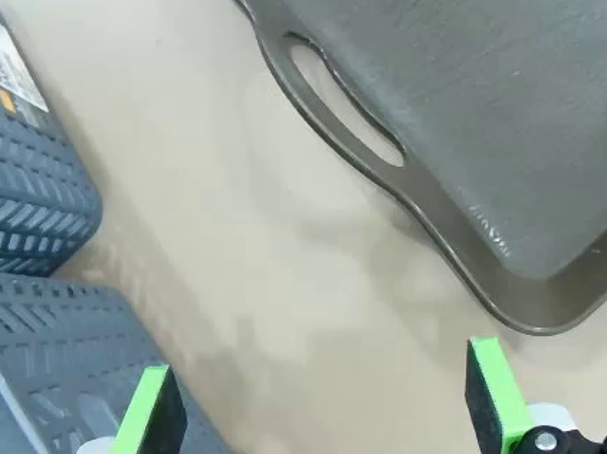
[request] Let me know the depth of the point at (x=181, y=125). (in centimeters)
[reply] About 26.9 cm from the camera.
[request] closer to camera: the point at (x=606, y=119) or the point at (x=229, y=2)?
[reply] That would be the point at (x=606, y=119).
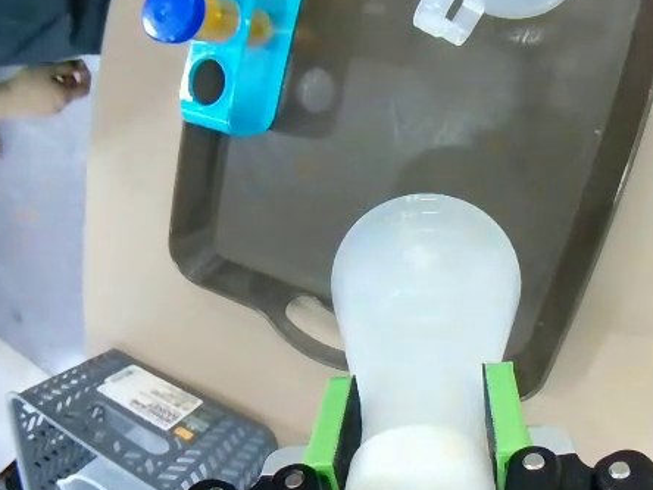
[request] Let me know the depth of the point at (x=609, y=309). (in centimeters)
[reply] About 31.4 cm from the camera.
[request] closer to camera: the point at (x=227, y=237) or the point at (x=475, y=308)?
[reply] That would be the point at (x=475, y=308).
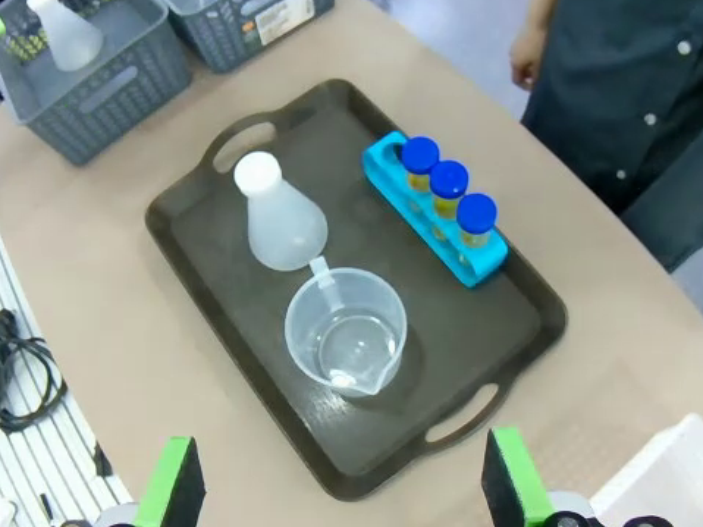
[request] Let me know the depth of the point at (x=512, y=166). (in centimeters)
[reply] About 58.1 cm from the camera.
[request] closer to camera: the point at (x=5, y=402) or the point at (x=222, y=229)?
[reply] That would be the point at (x=222, y=229).
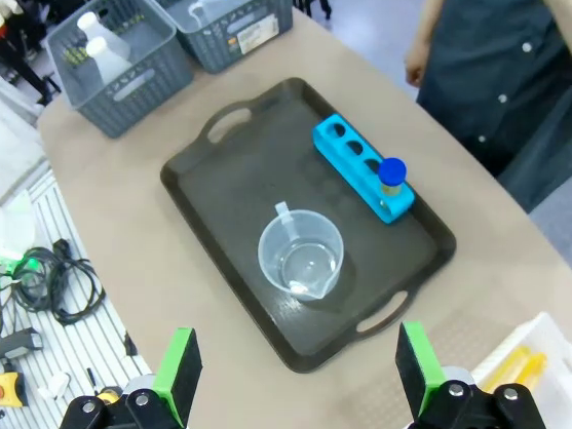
[request] Let me know the depth of the point at (x=386, y=135). (in centimeters)
[reply] About 57.6 cm from the camera.
[request] closer to camera: the point at (x=372, y=272) or the point at (x=58, y=41)?
[reply] That would be the point at (x=372, y=272).
